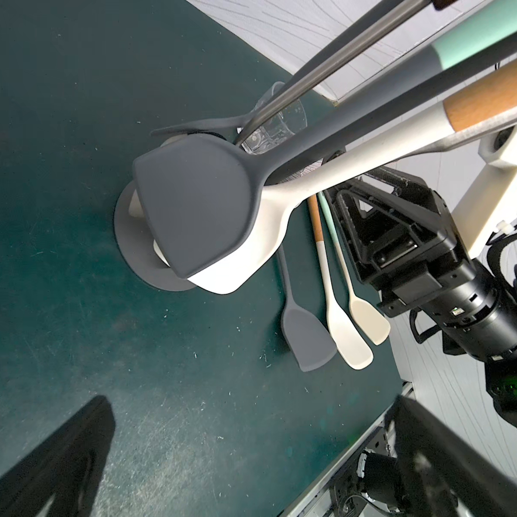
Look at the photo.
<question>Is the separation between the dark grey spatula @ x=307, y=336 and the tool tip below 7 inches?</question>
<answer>no</answer>
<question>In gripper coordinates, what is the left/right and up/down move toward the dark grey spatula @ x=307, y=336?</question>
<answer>right by 3.3 inches / down by 8.7 inches</answer>
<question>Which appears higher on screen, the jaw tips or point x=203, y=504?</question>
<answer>the jaw tips</answer>
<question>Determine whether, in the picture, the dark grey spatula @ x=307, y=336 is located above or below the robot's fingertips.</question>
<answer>above</answer>
